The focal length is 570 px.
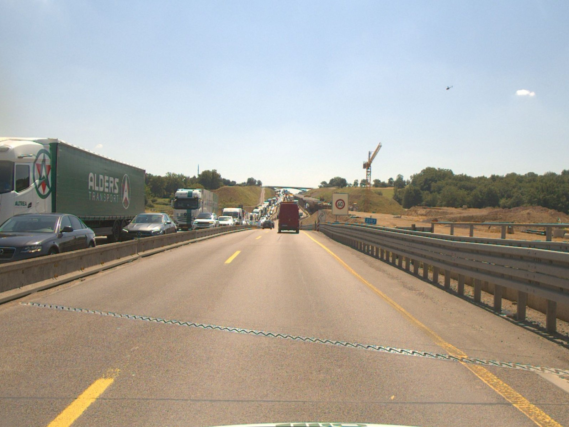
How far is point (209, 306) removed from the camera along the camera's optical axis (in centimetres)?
957

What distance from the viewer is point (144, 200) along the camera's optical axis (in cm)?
3423

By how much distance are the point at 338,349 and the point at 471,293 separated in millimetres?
6410

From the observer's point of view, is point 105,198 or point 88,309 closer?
point 88,309

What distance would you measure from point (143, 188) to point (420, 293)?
25.3 meters

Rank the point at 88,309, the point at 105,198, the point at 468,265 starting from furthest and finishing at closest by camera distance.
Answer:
the point at 105,198
the point at 468,265
the point at 88,309

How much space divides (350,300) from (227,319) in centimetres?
296

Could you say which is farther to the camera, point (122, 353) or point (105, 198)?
point (105, 198)

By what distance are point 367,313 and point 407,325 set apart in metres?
1.10

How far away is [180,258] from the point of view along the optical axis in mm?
18752

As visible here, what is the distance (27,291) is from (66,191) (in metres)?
12.5

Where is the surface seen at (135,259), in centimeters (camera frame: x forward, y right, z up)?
(1767, -456, -134)

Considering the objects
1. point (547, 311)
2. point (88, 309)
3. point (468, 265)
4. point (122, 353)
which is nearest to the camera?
point (122, 353)

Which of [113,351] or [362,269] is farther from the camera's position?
[362,269]

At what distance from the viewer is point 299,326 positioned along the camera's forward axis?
313 inches

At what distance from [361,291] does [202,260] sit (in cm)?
784

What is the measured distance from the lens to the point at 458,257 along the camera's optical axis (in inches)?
473

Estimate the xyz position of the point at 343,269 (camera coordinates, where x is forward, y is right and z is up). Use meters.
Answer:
(16.36, 1.67, -1.52)

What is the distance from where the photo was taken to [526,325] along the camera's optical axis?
8530 millimetres

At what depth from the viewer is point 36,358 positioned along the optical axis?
19.6ft

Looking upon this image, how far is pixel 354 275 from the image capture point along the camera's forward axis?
14.9 metres

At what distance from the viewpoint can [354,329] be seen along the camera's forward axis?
7.69m

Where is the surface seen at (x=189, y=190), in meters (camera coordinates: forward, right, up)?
(57.40, -9.49, 2.13)
